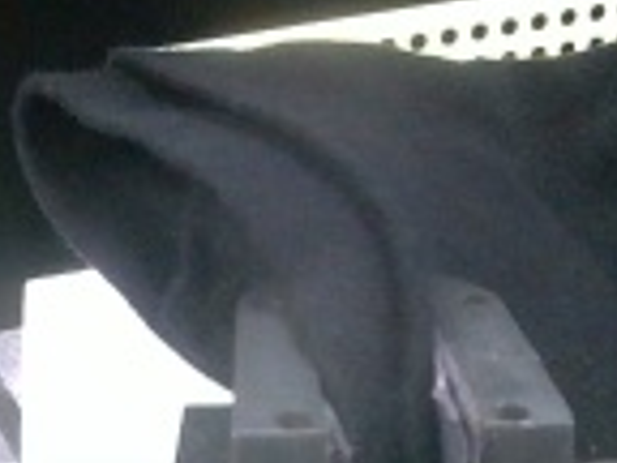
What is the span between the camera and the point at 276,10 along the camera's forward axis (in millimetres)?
1275

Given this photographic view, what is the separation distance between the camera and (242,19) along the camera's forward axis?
1267 mm

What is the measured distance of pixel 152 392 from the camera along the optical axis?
1.130 feet

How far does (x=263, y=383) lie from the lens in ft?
0.30

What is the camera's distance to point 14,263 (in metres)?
1.34

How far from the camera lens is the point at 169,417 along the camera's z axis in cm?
32.9

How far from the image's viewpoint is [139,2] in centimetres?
121.4

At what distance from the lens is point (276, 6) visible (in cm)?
127.3

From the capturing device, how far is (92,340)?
0.38 m
